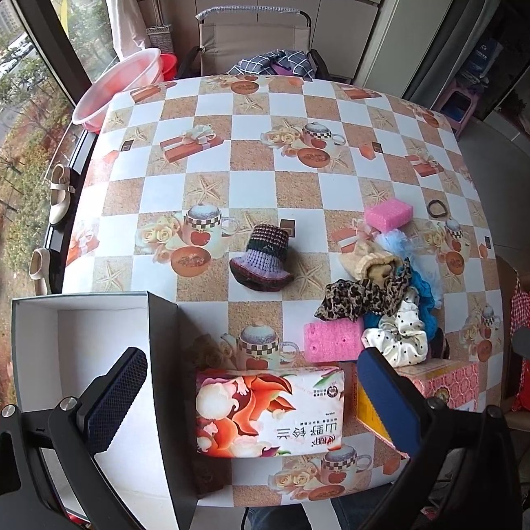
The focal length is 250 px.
Question: Which is nearer to bumping into the bottom border of the picture: the flowered tissue pack or the knitted bootie?
[A] the knitted bootie
[B] the flowered tissue pack
Answer: B

Question: If this photo were printed and then turned round through a half circle, which side would the pink basin at (119, 85) be on, right or left?
[A] right
[B] left
Answer: A

Question: Using top-left origin pixel coordinates, which of the knitted bootie or the flowered tissue pack has the maximum vertical coordinate?
[A] the flowered tissue pack
[B] the knitted bootie
Answer: A

